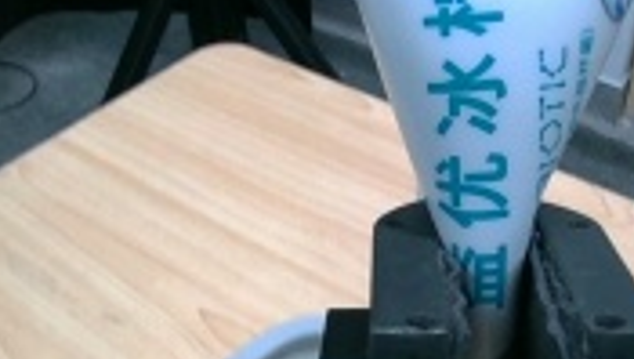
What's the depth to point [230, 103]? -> 485 mm
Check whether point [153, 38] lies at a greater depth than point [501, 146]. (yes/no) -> yes
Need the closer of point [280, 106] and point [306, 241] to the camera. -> point [306, 241]
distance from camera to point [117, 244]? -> 393 mm
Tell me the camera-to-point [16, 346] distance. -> 349 mm
